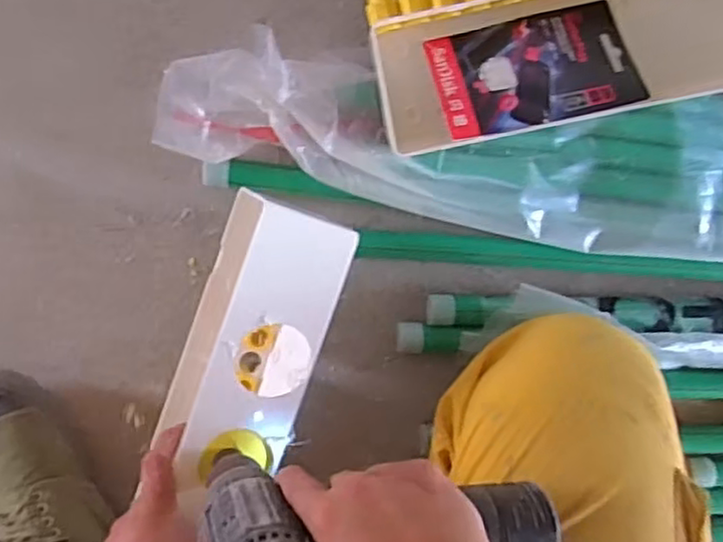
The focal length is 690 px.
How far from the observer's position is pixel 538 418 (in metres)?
0.49

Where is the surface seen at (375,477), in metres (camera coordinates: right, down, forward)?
(0.007, 0.109, 0.370)

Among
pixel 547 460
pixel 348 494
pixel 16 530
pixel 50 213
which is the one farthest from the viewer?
pixel 50 213

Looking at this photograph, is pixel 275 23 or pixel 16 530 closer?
pixel 16 530

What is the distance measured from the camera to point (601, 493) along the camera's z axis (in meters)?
0.45

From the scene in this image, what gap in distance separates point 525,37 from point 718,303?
301 millimetres

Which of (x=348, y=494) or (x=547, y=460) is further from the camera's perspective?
(x=547, y=460)

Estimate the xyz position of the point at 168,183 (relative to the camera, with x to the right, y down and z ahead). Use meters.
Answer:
(-0.167, -0.076, 0.595)

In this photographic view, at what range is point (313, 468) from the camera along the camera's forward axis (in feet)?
2.08

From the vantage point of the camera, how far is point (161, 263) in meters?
0.60

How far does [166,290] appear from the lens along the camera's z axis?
603 millimetres

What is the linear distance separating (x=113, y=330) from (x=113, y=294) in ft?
0.10

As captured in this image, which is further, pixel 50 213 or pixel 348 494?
pixel 50 213

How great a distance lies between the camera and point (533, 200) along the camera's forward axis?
0.58 meters

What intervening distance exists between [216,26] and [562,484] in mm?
450

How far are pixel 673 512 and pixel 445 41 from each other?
38.1 centimetres

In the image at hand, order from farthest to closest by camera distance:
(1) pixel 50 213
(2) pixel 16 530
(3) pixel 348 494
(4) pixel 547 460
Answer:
(1) pixel 50 213 → (2) pixel 16 530 → (4) pixel 547 460 → (3) pixel 348 494

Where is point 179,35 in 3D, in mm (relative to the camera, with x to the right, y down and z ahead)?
(-155, -201, 583)

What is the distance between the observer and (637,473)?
18.47 inches

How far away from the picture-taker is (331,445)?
25.08 inches

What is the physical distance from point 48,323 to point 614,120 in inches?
20.44

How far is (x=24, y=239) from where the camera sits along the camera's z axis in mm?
594

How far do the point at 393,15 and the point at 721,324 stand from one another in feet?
1.31
